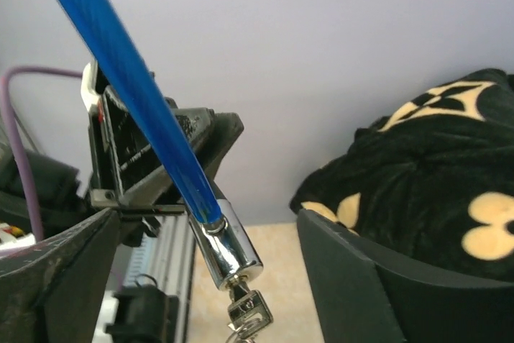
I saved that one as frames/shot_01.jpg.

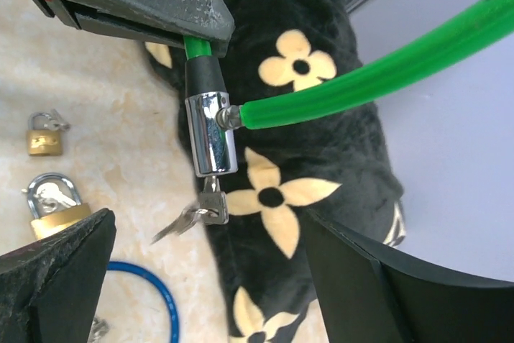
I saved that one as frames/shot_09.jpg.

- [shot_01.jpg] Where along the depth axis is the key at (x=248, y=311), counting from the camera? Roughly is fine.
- 14 cm
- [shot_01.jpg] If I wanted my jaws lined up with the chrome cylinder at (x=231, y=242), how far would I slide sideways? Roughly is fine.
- 1 cm right
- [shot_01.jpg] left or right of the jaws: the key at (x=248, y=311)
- right
